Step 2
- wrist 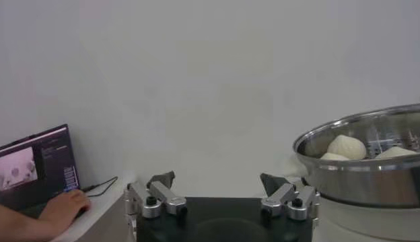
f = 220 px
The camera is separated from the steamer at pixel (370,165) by 0.304m.
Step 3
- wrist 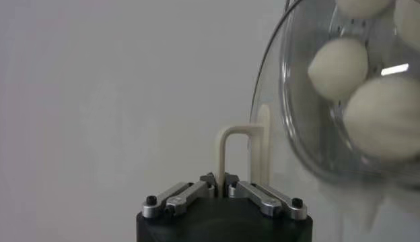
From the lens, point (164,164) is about 0.512m away.
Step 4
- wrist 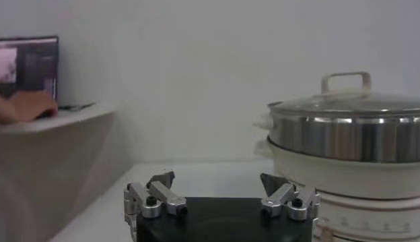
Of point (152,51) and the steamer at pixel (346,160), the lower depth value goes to the steamer at pixel (346,160).
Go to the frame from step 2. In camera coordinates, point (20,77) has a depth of 0.797m.
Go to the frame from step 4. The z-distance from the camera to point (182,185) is 0.609m.
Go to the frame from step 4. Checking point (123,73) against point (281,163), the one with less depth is point (281,163).
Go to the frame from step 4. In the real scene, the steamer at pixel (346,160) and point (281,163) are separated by 0.122m, point to point.
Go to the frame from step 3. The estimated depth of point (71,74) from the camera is 0.516m.
